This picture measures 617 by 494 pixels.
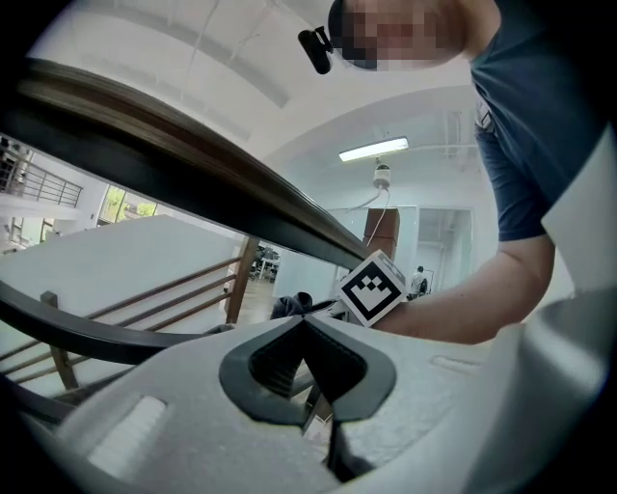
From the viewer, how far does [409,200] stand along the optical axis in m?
2.249

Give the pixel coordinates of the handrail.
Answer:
(145, 145)

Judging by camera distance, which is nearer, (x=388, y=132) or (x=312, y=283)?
(x=388, y=132)

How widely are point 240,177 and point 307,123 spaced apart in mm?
1692

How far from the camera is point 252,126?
2688mm

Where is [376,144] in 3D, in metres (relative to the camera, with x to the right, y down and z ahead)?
(1.058, -1.557, 1.851)

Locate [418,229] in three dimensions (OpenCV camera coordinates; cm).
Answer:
(184.9, -26.9, 206.9)

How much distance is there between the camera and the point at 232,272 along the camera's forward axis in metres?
1.553

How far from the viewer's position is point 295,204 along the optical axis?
0.178 meters

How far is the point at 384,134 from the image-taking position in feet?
6.705

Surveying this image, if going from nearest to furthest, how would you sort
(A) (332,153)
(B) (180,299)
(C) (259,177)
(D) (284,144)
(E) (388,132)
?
(C) (259,177) < (B) (180,299) < (D) (284,144) < (E) (388,132) < (A) (332,153)

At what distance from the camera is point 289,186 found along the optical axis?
0.559 ft

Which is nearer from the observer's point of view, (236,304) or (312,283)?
(236,304)

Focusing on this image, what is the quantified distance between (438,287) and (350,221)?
3.982m

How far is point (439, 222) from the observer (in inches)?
142.87

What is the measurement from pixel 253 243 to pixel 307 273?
1923 mm

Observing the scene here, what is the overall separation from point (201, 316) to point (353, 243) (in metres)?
1.773

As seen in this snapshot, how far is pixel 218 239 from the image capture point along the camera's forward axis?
4.623 feet
